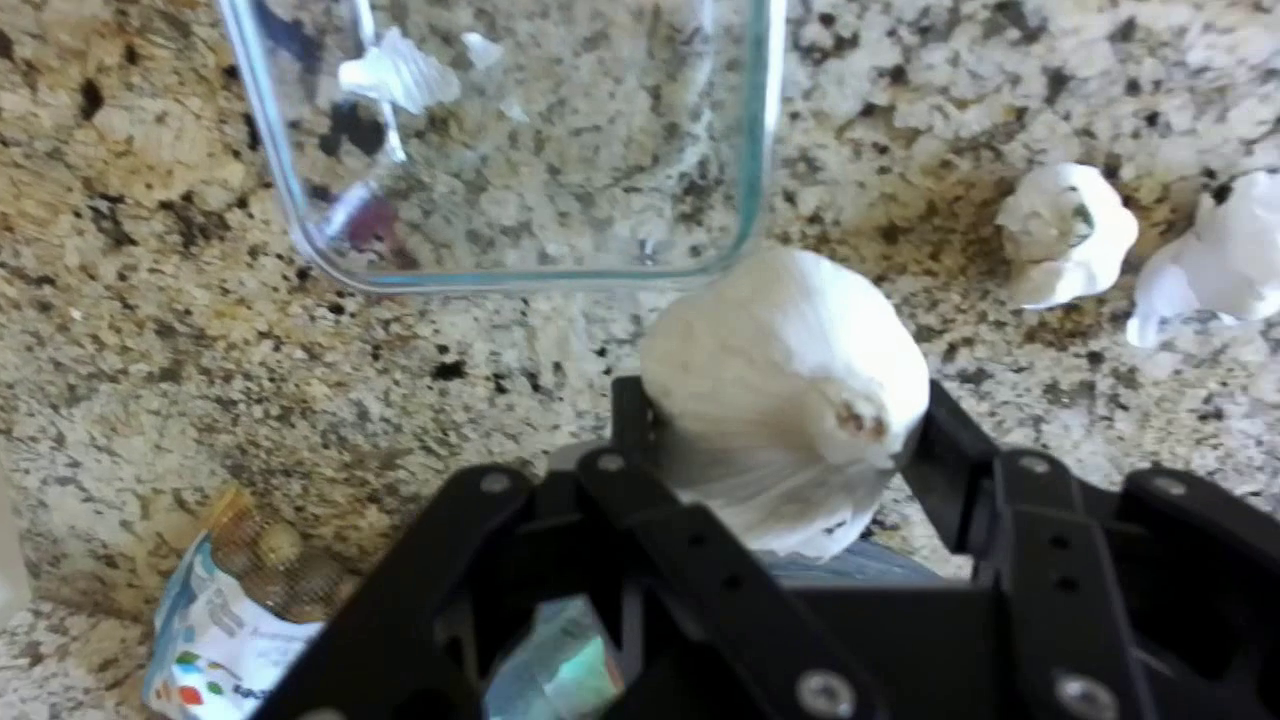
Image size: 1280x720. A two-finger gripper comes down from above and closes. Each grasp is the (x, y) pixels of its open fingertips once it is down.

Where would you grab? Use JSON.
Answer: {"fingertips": [[972, 293], [1128, 153]]}

